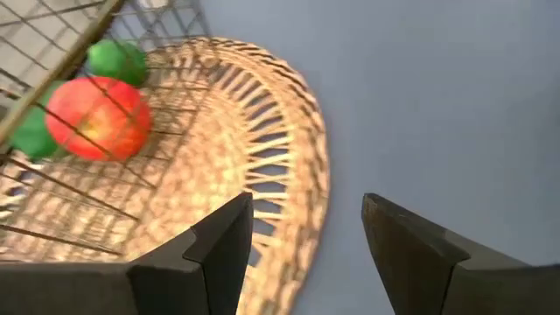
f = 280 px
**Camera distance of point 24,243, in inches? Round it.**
It's about 10 in away.

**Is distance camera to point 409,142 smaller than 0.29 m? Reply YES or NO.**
YES.

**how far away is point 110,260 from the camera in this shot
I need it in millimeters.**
222 mm or so.

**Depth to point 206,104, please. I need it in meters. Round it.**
0.28 m, roughly.

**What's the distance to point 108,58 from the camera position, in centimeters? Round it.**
Depth: 29 cm.

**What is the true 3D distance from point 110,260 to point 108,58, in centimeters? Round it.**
Best guess: 20 cm.

